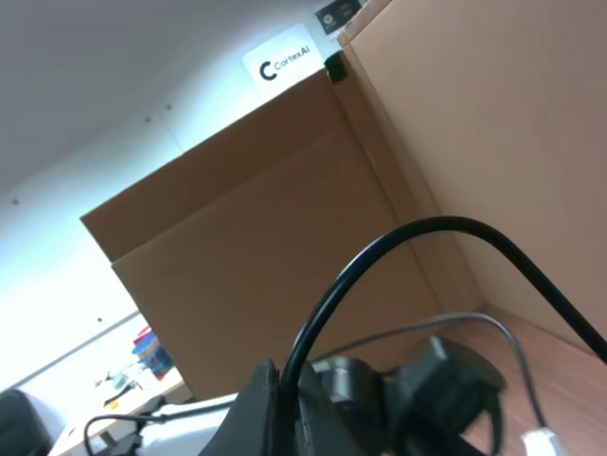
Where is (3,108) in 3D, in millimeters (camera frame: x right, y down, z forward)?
(-1567, -624, 2052)

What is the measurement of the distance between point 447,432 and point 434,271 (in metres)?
0.747

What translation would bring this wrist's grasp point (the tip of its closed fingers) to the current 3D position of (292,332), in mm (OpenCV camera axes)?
(-24, 232, 954)

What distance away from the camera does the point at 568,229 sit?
662 mm

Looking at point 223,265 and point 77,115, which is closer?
point 223,265

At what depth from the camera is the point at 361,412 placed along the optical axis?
355mm

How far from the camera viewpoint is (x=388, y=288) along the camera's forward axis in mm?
1066

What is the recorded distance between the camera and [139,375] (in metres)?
2.153

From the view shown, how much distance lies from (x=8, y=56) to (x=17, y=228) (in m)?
0.896

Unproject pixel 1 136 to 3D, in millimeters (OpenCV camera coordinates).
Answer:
(-1589, -483, 2071)

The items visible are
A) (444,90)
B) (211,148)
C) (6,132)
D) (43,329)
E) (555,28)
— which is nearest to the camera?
(555,28)

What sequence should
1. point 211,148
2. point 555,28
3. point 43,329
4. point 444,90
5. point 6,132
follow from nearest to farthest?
point 555,28 < point 444,90 < point 211,148 < point 6,132 < point 43,329

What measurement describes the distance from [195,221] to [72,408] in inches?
80.05

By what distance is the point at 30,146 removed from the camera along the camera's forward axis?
210.1 centimetres

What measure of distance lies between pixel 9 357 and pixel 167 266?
192.6 cm

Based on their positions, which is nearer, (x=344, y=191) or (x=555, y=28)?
(x=555, y=28)

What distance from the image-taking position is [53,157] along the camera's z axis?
212.6 cm

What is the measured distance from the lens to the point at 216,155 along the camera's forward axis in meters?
0.995

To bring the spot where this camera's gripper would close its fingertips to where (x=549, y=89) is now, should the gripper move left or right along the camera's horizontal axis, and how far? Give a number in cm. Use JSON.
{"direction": "right", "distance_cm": 32.3}

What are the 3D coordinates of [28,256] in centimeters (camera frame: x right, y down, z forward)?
(-151.8, 15.7, 218.2)

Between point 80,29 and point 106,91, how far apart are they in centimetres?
32.9

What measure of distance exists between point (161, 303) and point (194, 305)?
8.2cm

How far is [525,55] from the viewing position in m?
0.544

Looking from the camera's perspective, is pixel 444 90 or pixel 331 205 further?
pixel 331 205

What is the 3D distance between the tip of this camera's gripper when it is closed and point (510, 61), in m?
0.618

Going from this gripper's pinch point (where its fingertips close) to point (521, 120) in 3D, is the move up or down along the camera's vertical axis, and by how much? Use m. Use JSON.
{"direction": "up", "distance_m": 0.192}

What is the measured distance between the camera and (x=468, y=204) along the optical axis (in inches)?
35.16
